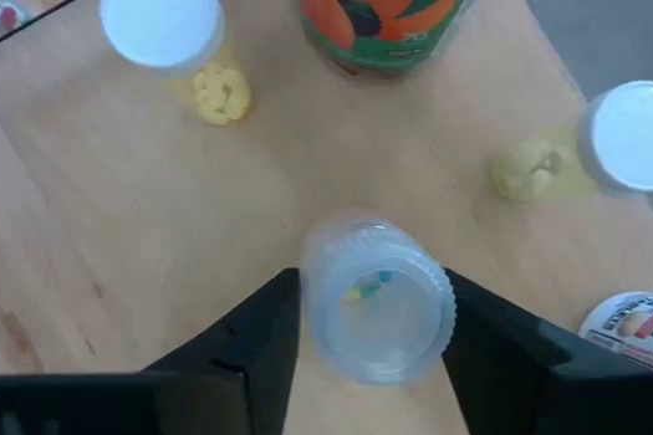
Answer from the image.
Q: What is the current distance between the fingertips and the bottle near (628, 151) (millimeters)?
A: About 70 millimeters
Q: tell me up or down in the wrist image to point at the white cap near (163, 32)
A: Up
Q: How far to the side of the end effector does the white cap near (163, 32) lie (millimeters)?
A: Left: 50 millimeters
